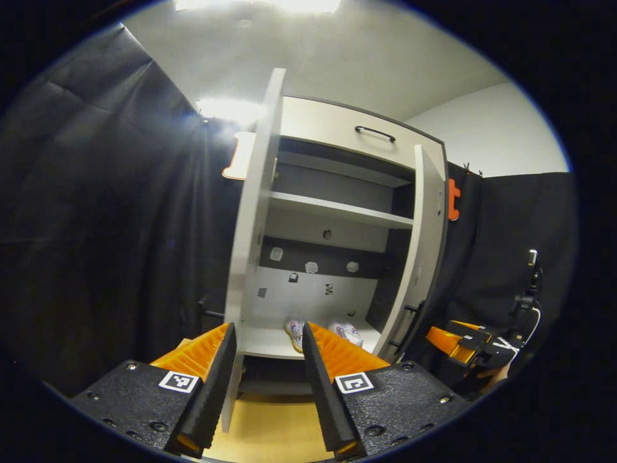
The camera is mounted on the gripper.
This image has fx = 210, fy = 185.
Q1. For this image, is point (344, 330) less than 1000mm away from the camera?
A1. yes

Q2. distance camera point (215, 293)
I need it in mm. Tell me briefly.
A2. 807mm from the camera.

Q3. Which is the closer of the two, point (366, 314) or point (139, 110)? Tell me briefly.
A3. Point (139, 110) is closer to the camera.

Q4. What is the true 3D distance from point (363, 150) to point (344, 330) (mm)? Tell me briefly.
A4. roughly 564mm

Q5. So how far away from us is point (318, 279) in this picture (mm)? Tell me briefly.
A5. It's 730mm away.

Q6. What's the straight distance from point (270, 292) over to point (139, 110) (mm)? Tell me briefly.
A6. Best guess: 838mm.

Q7. Range to point (363, 150) (mm)? Tell me briefly.
A7. That's 455mm.

